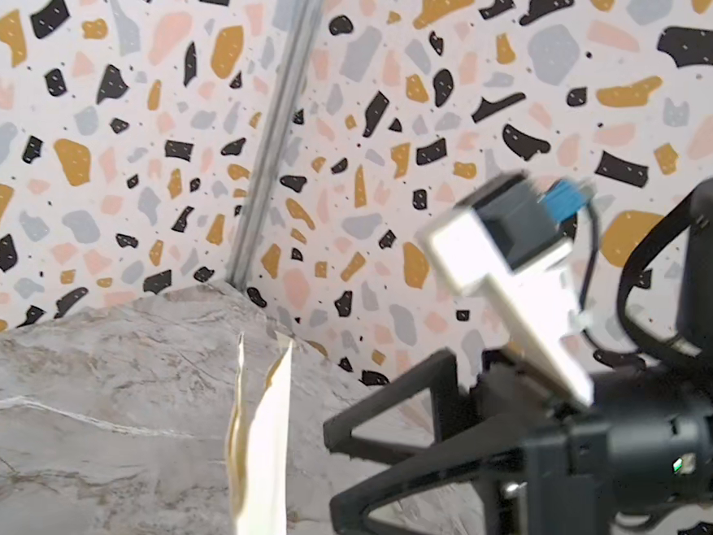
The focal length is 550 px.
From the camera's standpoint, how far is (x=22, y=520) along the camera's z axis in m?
0.387

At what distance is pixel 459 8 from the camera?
29.17 inches

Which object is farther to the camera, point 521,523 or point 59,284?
point 59,284

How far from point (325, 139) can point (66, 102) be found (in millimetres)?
387

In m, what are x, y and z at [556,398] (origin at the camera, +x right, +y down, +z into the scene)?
(0.076, 0.050, 0.231)

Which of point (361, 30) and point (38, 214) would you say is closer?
point (38, 214)

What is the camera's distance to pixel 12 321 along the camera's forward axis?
0.605 metres

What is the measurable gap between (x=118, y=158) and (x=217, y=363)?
272 mm

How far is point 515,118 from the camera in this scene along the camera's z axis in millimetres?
727

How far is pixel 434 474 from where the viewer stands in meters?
0.210

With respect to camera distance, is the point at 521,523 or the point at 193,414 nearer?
the point at 521,523

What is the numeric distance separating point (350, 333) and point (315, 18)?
0.435 metres

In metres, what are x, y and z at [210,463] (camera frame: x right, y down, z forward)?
(-0.151, 0.188, 0.526)

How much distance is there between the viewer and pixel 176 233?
0.789m

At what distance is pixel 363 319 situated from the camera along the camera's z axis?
2.790ft

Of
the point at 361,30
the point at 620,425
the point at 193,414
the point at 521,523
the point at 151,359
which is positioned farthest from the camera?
the point at 361,30

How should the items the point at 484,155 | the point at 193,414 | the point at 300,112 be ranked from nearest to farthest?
the point at 193,414
the point at 484,155
the point at 300,112

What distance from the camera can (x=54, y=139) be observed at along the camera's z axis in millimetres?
564

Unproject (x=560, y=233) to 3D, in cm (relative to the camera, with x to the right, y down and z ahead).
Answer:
(7.7, -1.1, 23.6)

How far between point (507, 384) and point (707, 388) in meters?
0.076

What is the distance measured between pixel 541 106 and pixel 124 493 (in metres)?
0.614

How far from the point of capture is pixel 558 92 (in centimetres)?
70.5

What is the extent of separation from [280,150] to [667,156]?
1.636ft
